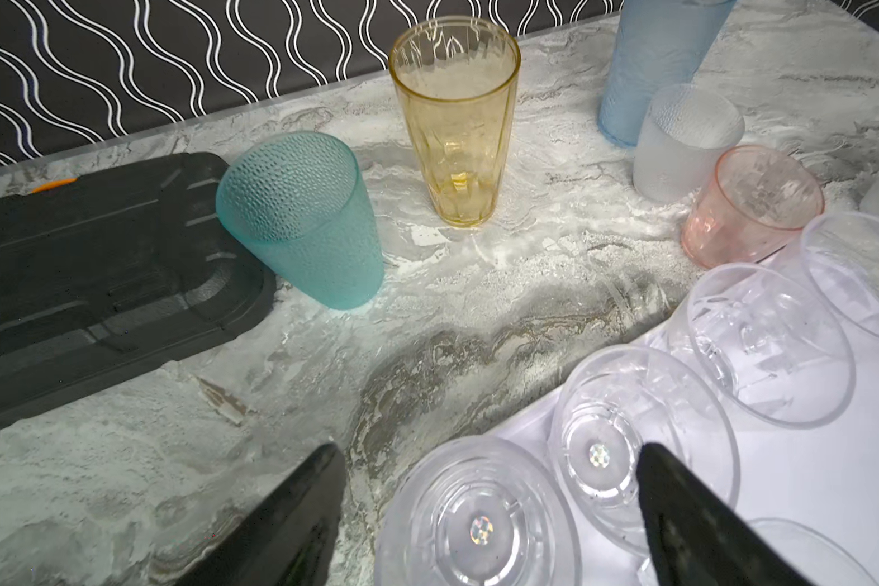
The side offset from the fingertips to the black case at (112, 281) works out to 0.240 meters left.
The frosted white tumbler at (693, 123) lies roughly 0.309 meters from the fingertips.
The left/right gap between the gripper fingers and the teal tumbler at (294, 209) measures 0.137 meters left.
